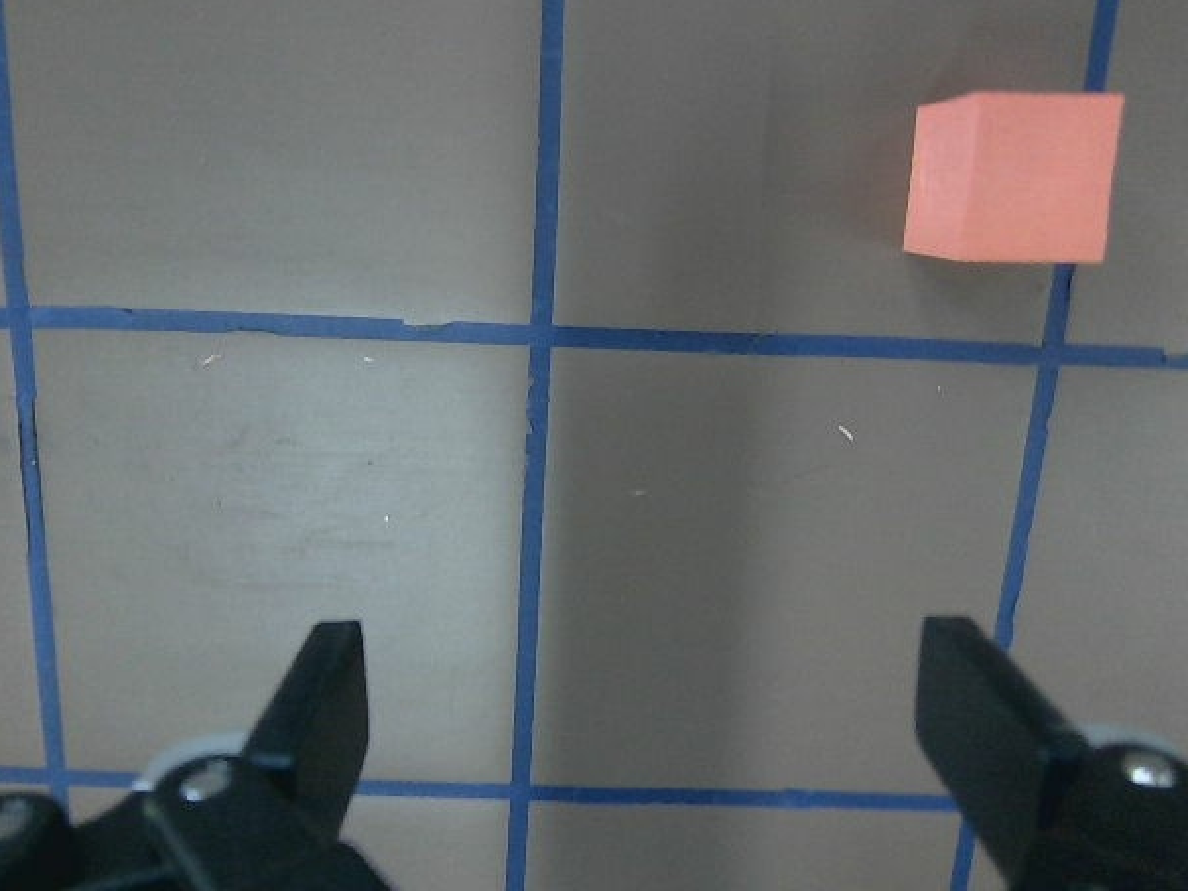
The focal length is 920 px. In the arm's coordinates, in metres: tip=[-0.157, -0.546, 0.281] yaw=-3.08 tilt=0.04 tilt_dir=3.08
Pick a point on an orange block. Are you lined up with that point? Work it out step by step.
Orange block: at (1011, 166)
Spot straight below the gripper: (591, 373)
Error right in the picture ≈ 0.161 m
Error up in the picture ≈ 0.087 m
Picture right, in the arm's axes = (cos(yaw), sin(yaw)) = (cos(-3.08), sin(-3.08)) = (-0.998, -0.062)
Picture up, in the arm's axes = (-sin(yaw), cos(yaw)) = (0.062, -0.998)
Move = error right · picture right + error up · picture up = 0.161 · (-0.998, -0.062) + 0.087 · (0.062, -0.998) = (-0.155, -0.097) m
Goal = tip + move = (-0.157, -0.546) + (-0.155, -0.097) = (-0.312, -0.643) m
Distance to move = √((-0.155)² + (-0.097)²) = 0.183 m
Lined up (within 0.02 m)? 0.183 ≥ 0.02, so no
